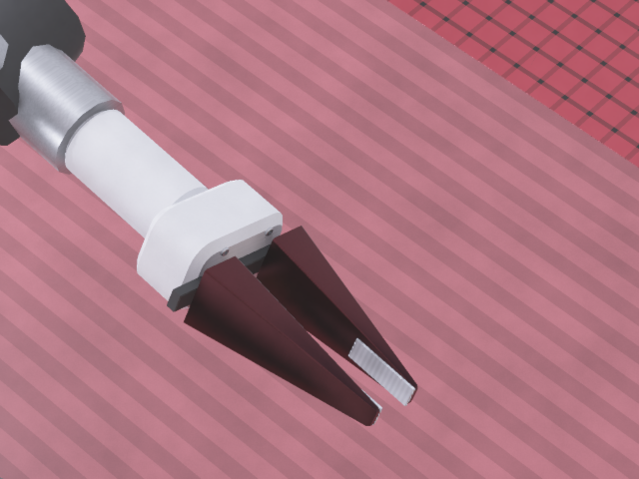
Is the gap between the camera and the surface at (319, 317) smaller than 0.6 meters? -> nope
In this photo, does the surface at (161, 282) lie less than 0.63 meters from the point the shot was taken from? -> nope
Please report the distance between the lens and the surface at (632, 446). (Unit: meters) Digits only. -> 1.340
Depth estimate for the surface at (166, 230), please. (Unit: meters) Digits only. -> 1.046
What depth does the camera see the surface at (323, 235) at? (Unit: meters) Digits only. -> 1.440
